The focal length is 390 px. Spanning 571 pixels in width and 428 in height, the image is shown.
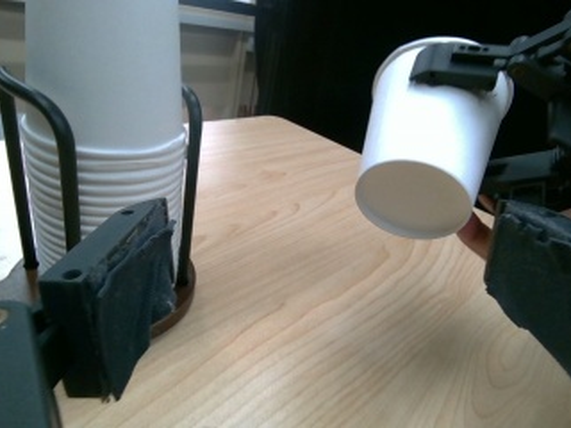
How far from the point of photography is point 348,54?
1394 mm

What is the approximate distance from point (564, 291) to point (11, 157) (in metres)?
0.24

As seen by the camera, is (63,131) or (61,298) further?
(63,131)

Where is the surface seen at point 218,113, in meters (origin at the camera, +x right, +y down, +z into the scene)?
(-0.334, -0.505, 1.945)

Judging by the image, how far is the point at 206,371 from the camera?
0.21 m

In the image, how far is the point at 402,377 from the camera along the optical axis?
0.23 meters

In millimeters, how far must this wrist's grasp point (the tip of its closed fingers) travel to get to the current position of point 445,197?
88

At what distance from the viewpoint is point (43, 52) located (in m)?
0.15

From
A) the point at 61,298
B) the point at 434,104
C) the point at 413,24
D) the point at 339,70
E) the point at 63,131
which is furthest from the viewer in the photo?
the point at 339,70

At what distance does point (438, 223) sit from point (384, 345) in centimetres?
10.0

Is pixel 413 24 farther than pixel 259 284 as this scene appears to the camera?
Yes

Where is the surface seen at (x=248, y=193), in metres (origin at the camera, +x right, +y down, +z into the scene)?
(-0.038, -0.021, 0.403)

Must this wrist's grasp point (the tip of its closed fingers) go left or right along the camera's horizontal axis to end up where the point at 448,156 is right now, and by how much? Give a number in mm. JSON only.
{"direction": "right", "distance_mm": 59}

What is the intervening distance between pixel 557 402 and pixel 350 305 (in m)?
0.14

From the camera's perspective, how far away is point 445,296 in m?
0.31

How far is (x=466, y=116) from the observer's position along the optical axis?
16.9cm

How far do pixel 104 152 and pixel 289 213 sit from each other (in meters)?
0.23

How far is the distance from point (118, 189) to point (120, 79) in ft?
0.16

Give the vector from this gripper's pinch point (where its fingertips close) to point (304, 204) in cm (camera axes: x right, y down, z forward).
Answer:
(0.8, -1.8, 29.1)

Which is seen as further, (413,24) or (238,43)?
(238,43)

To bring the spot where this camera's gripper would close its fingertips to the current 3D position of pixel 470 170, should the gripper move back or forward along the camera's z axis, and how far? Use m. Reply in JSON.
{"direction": "forward", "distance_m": 0.055}

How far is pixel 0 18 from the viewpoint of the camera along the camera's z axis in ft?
3.88

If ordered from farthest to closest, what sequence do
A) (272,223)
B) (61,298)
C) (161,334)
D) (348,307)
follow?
(272,223)
(348,307)
(161,334)
(61,298)

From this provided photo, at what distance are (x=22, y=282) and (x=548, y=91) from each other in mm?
287

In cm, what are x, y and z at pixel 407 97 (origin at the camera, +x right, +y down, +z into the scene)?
(5.6, -5.4, 17.7)

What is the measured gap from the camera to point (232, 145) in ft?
1.69

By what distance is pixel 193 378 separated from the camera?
20.4 cm
